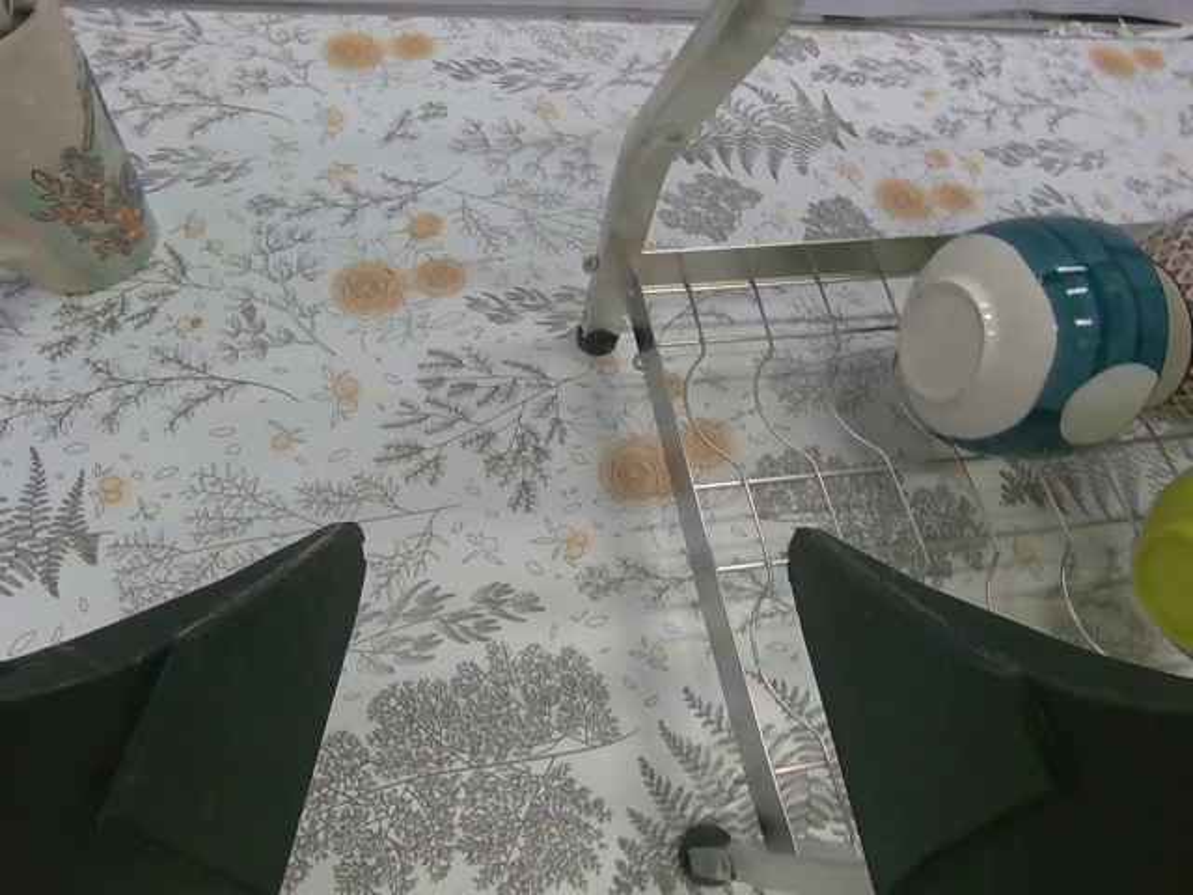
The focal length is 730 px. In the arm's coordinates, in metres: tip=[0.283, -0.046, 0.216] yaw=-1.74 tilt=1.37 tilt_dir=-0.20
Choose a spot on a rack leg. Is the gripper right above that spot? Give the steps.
Rack leg: pixel (735, 32)
Where the gripper would land: (513, 705)
Offset right in the image: about 0.043 m
Offset up in the image: about 0.157 m
Image right, in the arm's axes = (cos(yaw), sin(yaw)) = (cos(-1.74), sin(-1.74)) = (-0.168, -0.986)
Image up, in the arm's axes = (-sin(yaw), cos(yaw)) = (0.986, -0.168)
Move = offset right * image right + offset up * image up = 0.043 * (-0.168, -0.986) + 0.157 * (0.986, -0.168) = (0.148, -0.069) m
New position = tip + move = (0.283, -0.046) + (0.148, -0.069) = (0.431, -0.115) m
Distance to move = sqrt(0.148^2 + (-0.069)^2) = 0.163 m
Lined up (within 0.02 m)? 0.163 >= 0.02, so no
